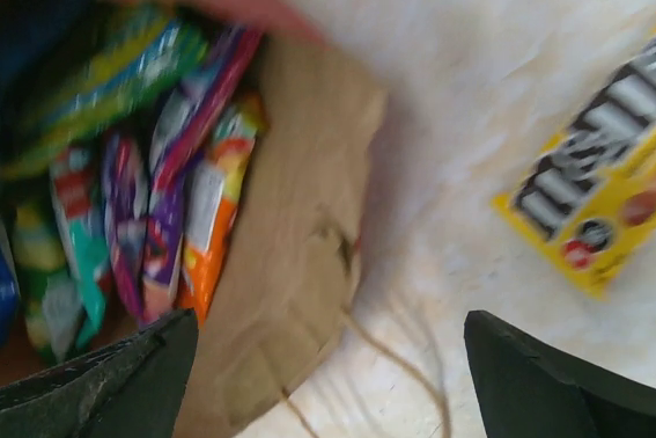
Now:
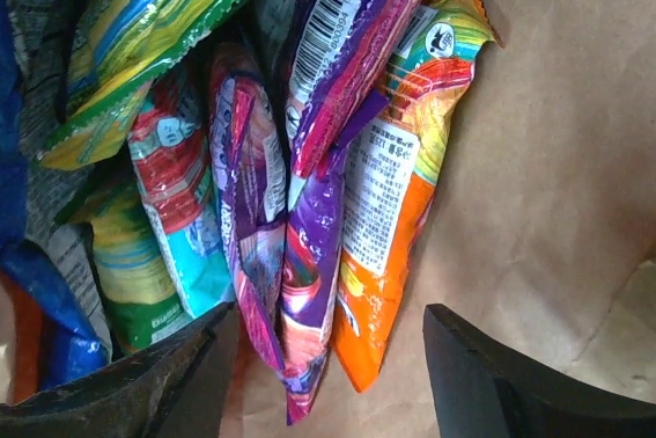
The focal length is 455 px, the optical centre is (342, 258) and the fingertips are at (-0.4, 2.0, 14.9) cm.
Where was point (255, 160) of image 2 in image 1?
[129, 182]
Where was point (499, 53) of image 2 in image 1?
[269, 134]
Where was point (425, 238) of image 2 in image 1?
[233, 234]
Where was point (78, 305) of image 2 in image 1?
[4, 258]
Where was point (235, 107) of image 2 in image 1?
[119, 151]
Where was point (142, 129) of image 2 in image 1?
[60, 160]
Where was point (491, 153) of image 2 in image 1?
[264, 187]
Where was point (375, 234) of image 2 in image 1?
[202, 230]
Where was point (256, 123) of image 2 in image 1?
[131, 162]
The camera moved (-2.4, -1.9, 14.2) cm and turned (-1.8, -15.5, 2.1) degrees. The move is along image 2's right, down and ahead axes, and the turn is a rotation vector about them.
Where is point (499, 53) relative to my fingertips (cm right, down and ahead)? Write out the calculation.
Same point in image 1: (269, 134)
Lens distortion: small
With the camera's turn undone = (269, 134) rotated by (1.8, 15.5, -2.1) degrees = (388, 120)
Shift in x = 388 - 499 = -111 px
Pixels from centre = 388 - 342 = 46 px
Depth = (focal length · move right - pixels from centre · move ahead) / shift = (455 · (-2.4) - 46 · 14.2) / (-111) = (-1092 - 653.2) / (-111) = -1745.2 / (-111) = 15.7 cm
Right of the camera = (x - centre x) · depth / focal length = (499 - 342) · 15.7 / 455 = 5.4 cm
Down from the camera = (y - centre y) · depth / focal length = (53 - 258) · 15.7 / 455 = -7.1 cm
Offset = (right, down, depth) - fingertips = (5.4, -7.1, 15.7) - (-0.4, 2.0, 14.9) = (5.8, -9.1, 0.8) cm
If I closed now, would that point be between the fingertips? no
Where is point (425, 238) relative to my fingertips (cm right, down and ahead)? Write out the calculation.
Same point in image 1: (233, 234)
Lens distortion: small
With the camera's turn undone = (233, 234) rotated by (1.8, 15.5, -2.1) degrees = (357, 222)
Shift in x = 357 - 425 = -68 px
Pixels from centre = 357 - 342 = 15 px
Depth = (focal length · move right - pixels from centre · move ahead) / shift = (455 · (-2.4) - 15 · 14.2) / (-68) = (-1092 - 213) / (-68) = -1305 / (-68) = 19.2 cm
Right of the camera = (x - centre x) · depth / focal length = (425 - 342) · 19.2 / 455 = 3.5 cm
Down from the camera = (y - centre y) · depth / focal length = (238 - 258) · 19.2 / 455 = -0.8 cm
Offset = (right, down, depth) - fingertips = (3.5, -0.8, 19.2) - (-0.4, 2.0, 14.9) = (3.9, -2.8, 4.3) cm
If I closed now, would that point be between the fingertips? no
